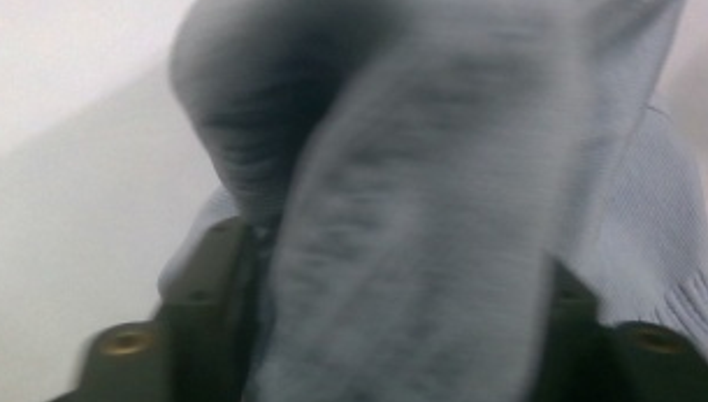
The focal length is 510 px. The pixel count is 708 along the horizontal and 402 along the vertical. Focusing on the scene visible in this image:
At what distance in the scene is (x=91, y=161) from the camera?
196 mm

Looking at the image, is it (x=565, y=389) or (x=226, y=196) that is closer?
(x=565, y=389)

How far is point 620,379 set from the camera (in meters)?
0.066

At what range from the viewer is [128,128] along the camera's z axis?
0.207 meters

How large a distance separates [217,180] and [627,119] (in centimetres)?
15.1

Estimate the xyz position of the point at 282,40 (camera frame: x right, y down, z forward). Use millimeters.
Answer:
(-13, -30, 94)

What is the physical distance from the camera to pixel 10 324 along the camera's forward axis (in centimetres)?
15.9

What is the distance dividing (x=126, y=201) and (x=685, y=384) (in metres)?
0.183

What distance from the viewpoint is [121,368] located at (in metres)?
0.061

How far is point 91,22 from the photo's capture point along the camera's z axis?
0.232 m

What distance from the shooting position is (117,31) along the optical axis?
233 millimetres

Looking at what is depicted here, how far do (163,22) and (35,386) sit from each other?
0.172 meters

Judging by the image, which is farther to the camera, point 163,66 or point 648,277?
point 163,66

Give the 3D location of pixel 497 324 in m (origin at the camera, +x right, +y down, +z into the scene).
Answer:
(0.019, 0.016, 0.068)

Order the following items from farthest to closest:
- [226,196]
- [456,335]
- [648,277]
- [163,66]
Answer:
1. [163,66]
2. [226,196]
3. [648,277]
4. [456,335]

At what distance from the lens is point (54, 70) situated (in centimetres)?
21.4

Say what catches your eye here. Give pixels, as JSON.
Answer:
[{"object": "garment", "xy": [400, 177]}]
